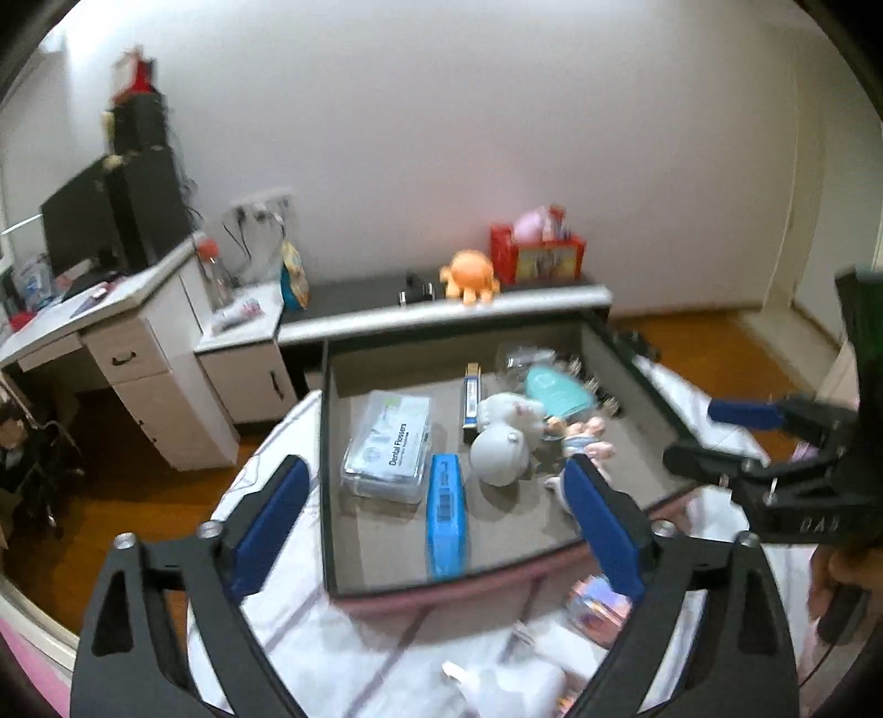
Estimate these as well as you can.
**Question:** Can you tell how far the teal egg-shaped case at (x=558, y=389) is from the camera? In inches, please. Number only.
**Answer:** 11.2

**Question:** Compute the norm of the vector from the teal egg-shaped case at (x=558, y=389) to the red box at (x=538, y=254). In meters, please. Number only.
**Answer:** 0.999

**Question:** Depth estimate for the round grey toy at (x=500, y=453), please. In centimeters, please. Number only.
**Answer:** 22.5

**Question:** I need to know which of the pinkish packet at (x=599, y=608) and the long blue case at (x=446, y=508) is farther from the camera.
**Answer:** long blue case

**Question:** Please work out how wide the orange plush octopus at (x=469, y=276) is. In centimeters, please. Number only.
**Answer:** 17.0

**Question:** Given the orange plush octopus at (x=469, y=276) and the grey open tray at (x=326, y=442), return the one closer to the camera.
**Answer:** grey open tray

